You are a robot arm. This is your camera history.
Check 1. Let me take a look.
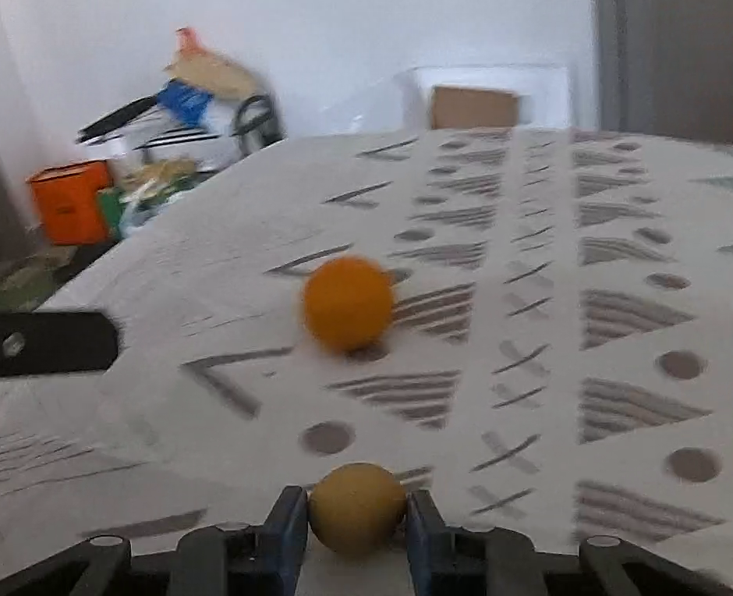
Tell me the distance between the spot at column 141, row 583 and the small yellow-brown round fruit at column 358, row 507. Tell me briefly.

I get 5.6 cm.

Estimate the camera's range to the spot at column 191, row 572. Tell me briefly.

I'd say 7.5 cm.

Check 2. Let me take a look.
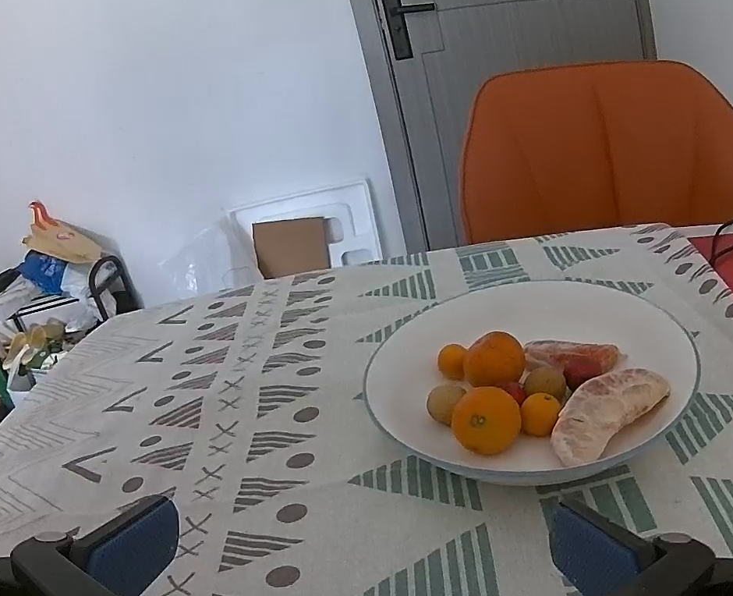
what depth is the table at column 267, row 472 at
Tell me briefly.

The table at column 267, row 472 sits about 36.1 cm away.

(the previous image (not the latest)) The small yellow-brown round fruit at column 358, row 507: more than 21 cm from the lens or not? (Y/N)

N.

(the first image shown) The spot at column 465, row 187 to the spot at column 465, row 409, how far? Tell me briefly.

Straight line: 19.0 cm.

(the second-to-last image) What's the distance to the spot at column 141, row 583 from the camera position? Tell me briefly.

Its depth is about 8.1 cm.

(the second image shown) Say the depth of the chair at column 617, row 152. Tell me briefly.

80.5 cm from the camera.

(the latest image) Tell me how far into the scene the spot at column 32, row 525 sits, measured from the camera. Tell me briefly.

Estimated at 35.1 cm.

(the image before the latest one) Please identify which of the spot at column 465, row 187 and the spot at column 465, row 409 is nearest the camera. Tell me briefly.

the spot at column 465, row 409

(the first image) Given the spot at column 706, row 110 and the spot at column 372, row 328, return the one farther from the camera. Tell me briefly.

The more distant is the spot at column 706, row 110.

